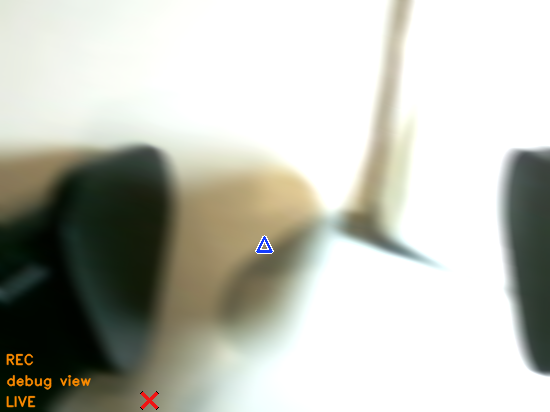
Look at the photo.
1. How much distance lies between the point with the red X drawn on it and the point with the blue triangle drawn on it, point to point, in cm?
4.5 cm.
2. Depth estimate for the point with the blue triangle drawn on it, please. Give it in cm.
14.0 cm.
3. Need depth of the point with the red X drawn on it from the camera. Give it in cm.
12.8 cm.
